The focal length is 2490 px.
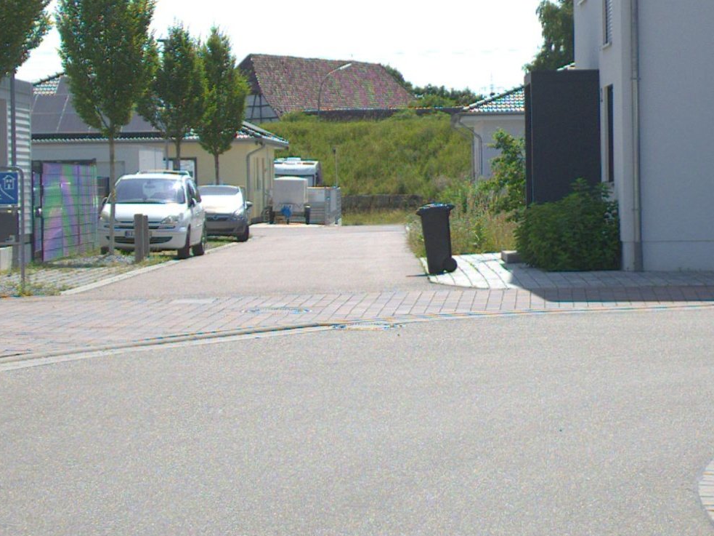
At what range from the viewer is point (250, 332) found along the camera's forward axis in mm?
23924

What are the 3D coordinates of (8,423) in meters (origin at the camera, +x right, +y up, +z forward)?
(-2.16, -0.95, 15.48)

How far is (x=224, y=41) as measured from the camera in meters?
76.6

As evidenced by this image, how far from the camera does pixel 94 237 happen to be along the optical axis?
163 feet

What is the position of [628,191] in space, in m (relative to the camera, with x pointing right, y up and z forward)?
(3.68, 1.02, 33.64)

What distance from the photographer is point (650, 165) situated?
32787 mm

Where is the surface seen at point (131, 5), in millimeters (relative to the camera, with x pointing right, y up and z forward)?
(-4255, 4922, 47007)

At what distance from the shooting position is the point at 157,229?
49.9m

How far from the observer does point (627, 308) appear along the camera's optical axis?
26.9 meters

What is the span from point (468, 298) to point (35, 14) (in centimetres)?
767

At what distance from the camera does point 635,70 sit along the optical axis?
3403 cm

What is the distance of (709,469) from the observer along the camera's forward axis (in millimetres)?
13532

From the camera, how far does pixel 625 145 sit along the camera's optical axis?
118 feet

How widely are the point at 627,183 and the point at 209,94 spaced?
29970mm
